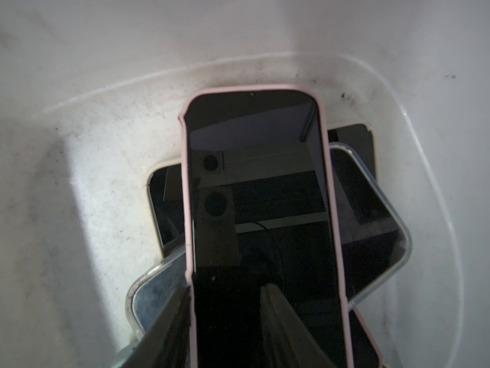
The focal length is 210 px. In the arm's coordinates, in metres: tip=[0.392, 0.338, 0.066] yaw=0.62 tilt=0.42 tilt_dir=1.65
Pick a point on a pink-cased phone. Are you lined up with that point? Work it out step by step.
Pink-cased phone: pixel (187, 212)
Going straight down, the gripper lands at: (224, 295)
Gap right in the image ≈ -0.016 m
Gap up in the image ≈ 0.035 m
Image right, in the arm's axes = (cos(yaw), sin(yaw)) = (cos(0.62), sin(0.62)) = (0.814, 0.581)
Image up, in the arm's axes = (-sin(yaw), cos(yaw)) = (-0.581, 0.814)
Move = gap right × image right + gap up × image up = -0.016 × (0.814, 0.581) + 0.035 × (-0.581, 0.814) = (-0.033, 0.019) m
Target = tip + move = (0.392, 0.338) + (-0.033, 0.019) = (0.359, 0.357) m
Length of the move = √((-0.033)² + 0.019²) = 0.038 m
Lined up (within 0.02 m)? 0.038 ≥ 0.02, so no
